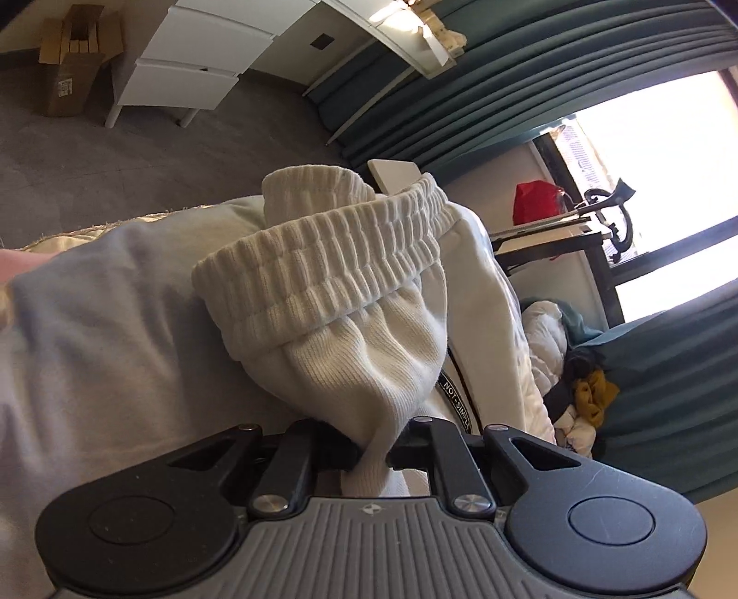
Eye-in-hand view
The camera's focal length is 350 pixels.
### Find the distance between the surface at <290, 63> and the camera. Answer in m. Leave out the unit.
1.29

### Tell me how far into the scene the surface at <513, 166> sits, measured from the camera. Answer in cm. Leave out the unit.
145

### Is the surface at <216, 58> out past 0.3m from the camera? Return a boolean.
True

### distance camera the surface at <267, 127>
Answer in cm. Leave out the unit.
128

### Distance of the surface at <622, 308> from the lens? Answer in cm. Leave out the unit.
153

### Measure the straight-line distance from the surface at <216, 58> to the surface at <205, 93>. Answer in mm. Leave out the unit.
158

